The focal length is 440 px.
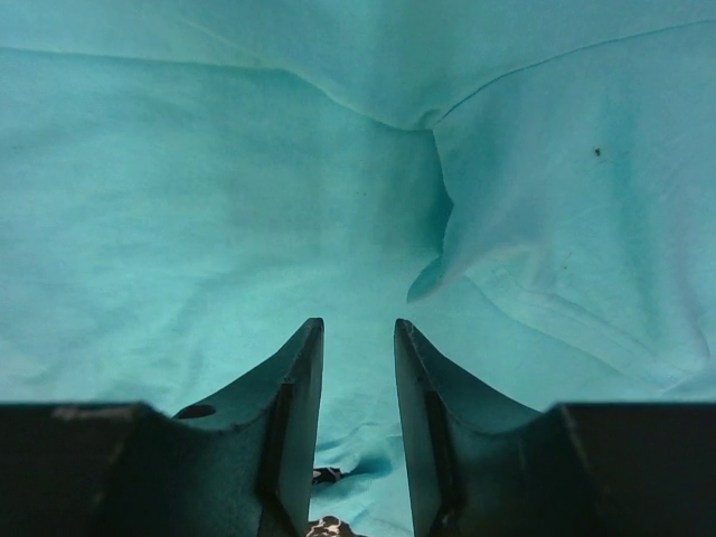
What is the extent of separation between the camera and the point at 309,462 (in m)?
0.113

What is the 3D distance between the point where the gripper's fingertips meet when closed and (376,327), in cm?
5.2

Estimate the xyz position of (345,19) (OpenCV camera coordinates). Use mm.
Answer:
(-5, -76, 130)

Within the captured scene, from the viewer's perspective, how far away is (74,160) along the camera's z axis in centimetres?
14.9

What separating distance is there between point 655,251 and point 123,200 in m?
0.212

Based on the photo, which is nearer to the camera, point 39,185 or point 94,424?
point 94,424

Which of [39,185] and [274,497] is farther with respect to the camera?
[39,185]

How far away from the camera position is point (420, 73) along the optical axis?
0.139 m

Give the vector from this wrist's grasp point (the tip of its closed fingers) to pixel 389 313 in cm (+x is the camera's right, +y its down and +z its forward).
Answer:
(1.4, -0.1, 4.7)

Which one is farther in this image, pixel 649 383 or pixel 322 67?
pixel 649 383

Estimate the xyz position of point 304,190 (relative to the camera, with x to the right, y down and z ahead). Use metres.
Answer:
(-0.021, -0.030, 0.161)

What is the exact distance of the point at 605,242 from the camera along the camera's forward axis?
0.587 ft

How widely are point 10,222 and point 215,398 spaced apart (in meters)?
0.134

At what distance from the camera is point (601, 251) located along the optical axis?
18.2cm

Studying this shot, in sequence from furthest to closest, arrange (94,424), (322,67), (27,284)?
(27,284)
(322,67)
(94,424)

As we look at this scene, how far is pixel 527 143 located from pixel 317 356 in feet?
0.331

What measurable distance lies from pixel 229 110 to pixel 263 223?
42 millimetres

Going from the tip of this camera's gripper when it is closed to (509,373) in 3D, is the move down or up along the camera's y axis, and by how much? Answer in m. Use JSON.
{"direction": "down", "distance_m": 0.032}

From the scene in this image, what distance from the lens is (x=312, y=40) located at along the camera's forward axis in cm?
13.3

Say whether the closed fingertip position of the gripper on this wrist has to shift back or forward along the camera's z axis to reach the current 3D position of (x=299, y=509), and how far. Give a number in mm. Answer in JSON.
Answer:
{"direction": "back", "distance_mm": 54}

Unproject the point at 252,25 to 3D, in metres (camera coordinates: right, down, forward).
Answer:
(-0.033, -0.074, 0.130)

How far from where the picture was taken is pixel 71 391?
20.7 cm

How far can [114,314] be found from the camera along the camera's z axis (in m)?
0.185

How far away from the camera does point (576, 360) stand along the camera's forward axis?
22.3 cm

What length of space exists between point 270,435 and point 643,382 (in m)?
0.244

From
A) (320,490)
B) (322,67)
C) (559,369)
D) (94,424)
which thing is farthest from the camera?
(320,490)

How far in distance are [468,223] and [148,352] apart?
0.497 feet
